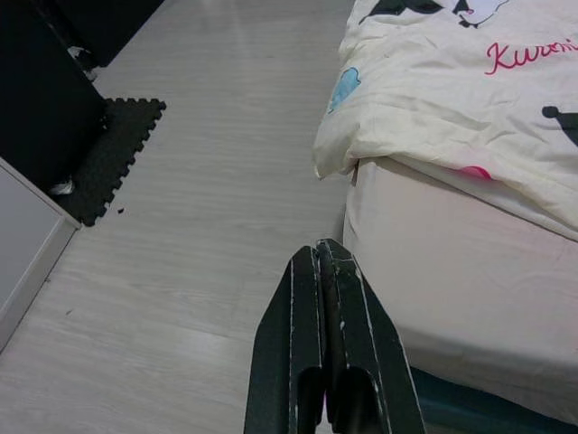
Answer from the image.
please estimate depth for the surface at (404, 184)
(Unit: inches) Roughly 19.5 inches.
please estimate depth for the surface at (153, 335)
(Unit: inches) Roughly 33.7 inches.
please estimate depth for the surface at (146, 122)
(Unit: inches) Roughly 50.0 inches.
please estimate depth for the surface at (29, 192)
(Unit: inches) Roughly 36.2 inches.
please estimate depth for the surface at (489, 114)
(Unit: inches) Roughly 18.6 inches.
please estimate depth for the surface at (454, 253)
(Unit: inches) Roughly 17.2 inches.
